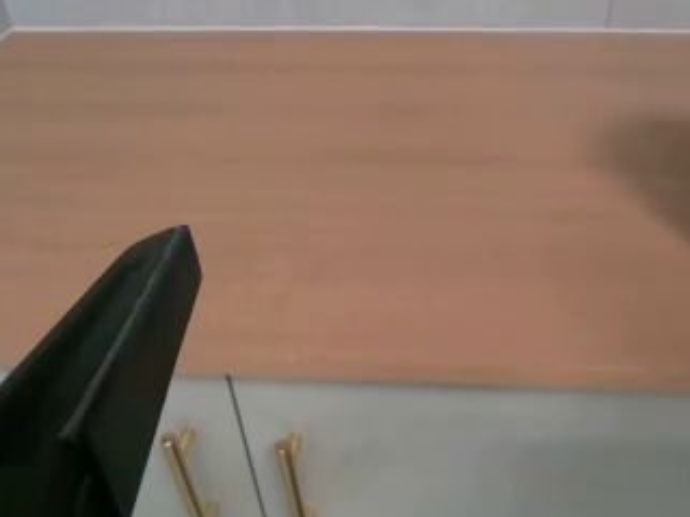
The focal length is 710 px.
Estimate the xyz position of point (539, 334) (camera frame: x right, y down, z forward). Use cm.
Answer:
(12.3, 4.8, 43.3)

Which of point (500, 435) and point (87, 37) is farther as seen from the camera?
point (87, 37)

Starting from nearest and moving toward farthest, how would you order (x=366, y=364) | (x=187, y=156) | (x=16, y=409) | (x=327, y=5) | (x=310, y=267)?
(x=16, y=409) → (x=366, y=364) → (x=310, y=267) → (x=187, y=156) → (x=327, y=5)

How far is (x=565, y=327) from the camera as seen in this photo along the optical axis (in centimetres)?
43.7

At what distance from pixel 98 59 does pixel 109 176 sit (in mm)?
311

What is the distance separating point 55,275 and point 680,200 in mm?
484

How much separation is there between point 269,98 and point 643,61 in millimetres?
433

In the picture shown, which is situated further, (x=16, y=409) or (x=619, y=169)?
(x=619, y=169)

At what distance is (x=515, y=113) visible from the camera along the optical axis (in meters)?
0.693

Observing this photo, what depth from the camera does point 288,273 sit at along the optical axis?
502 mm

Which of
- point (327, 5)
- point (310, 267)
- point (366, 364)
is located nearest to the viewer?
point (366, 364)

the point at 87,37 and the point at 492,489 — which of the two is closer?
the point at 492,489

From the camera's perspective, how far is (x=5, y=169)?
660 millimetres

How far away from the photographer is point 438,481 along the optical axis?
512 millimetres

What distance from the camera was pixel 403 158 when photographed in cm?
63.0

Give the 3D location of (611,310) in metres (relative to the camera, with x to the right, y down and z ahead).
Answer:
(0.175, 0.034, 0.446)

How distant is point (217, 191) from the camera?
604 mm

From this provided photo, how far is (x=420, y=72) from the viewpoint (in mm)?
795

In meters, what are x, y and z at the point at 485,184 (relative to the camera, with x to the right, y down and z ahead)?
(0.119, -0.062, 0.583)

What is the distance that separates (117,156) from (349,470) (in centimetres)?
36.1

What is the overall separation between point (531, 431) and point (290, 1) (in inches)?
26.05

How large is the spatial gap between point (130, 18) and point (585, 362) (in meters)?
0.785

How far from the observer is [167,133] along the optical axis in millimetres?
703
